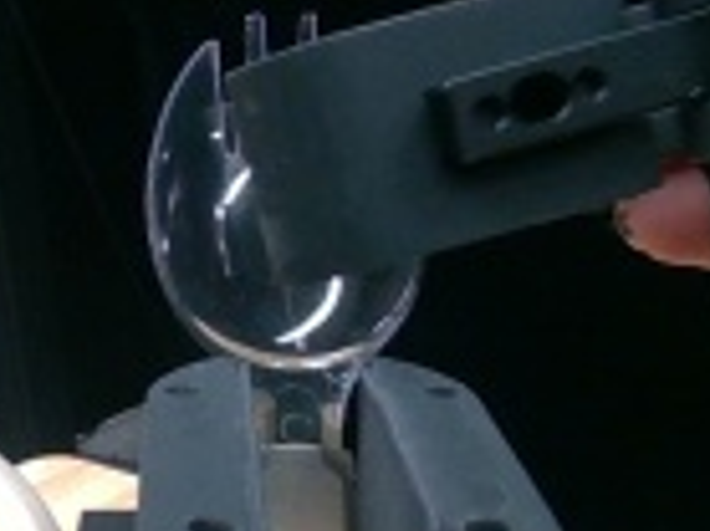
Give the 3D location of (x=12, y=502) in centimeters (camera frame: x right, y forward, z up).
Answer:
(-7.3, 22.5, -5.0)

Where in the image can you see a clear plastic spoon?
(268,242)

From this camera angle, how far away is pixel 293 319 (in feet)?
0.360

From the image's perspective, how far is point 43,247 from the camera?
142.3 cm

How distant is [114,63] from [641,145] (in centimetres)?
129.7

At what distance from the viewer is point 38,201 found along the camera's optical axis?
1403 millimetres

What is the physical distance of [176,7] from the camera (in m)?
1.266

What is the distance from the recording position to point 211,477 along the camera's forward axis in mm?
84

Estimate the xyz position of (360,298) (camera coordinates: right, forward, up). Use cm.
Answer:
(0.0, 10.8, -0.3)

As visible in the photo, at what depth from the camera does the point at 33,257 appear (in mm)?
1425

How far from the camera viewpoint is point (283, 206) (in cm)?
10.8

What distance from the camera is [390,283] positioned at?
108mm

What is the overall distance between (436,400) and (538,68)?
38mm
